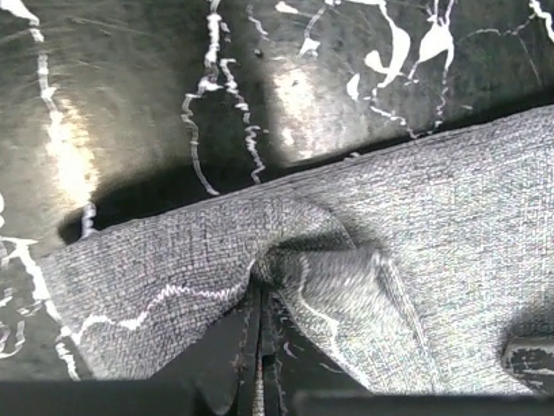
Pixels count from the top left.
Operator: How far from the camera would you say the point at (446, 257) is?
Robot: Roughly 15.4 cm
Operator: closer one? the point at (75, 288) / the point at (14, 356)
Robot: The point at (75, 288)
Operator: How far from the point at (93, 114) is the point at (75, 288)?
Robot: Roughly 4.5 cm
